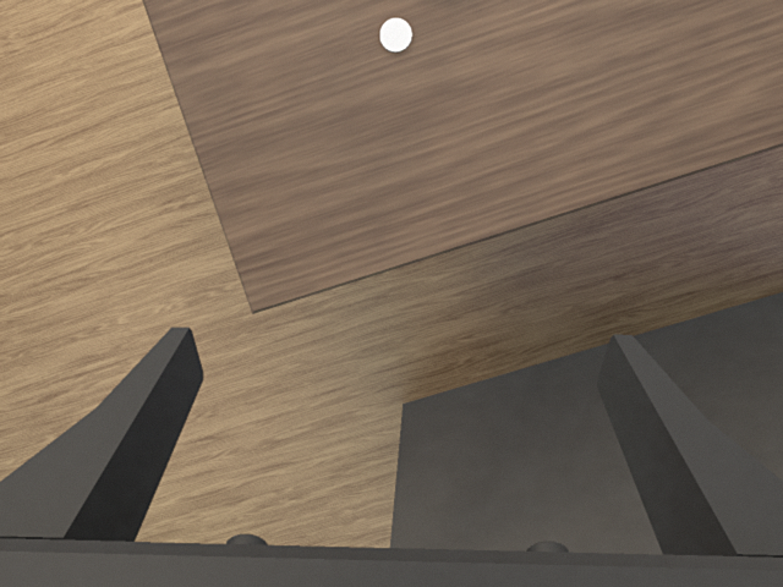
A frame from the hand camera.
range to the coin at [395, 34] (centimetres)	34
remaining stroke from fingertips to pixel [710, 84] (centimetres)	27
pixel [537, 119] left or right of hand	right
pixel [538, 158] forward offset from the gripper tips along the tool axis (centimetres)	25
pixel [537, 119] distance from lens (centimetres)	34
